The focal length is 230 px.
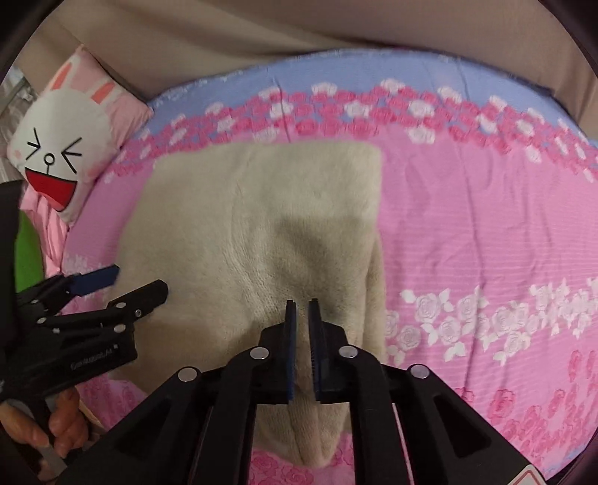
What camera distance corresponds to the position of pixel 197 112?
347 millimetres

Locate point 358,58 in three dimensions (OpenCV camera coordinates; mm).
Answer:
(109, -355, 304)

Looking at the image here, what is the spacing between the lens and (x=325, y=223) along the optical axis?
14.6cm

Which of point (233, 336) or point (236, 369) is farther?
point (233, 336)

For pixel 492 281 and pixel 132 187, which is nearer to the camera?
pixel 492 281

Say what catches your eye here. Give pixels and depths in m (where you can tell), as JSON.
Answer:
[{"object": "pink rabbit cushion", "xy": [63, 149]}, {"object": "bedspread", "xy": [486, 223], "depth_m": 0.176}]

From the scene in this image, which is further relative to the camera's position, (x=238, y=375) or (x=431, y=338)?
(x=431, y=338)

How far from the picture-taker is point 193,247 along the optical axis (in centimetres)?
16.4

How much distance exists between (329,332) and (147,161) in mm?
428

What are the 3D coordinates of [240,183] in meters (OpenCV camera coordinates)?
(-0.048, -0.056, 0.181)

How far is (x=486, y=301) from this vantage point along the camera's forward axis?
0.155m

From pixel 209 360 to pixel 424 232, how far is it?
0.673 ft

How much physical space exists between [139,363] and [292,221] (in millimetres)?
168

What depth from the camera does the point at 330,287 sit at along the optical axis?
0.133m

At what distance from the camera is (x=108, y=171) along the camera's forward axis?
1.265 ft

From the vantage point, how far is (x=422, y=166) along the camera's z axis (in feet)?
0.695

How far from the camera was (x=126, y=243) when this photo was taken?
0.615 ft

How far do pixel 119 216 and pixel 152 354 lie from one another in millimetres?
287
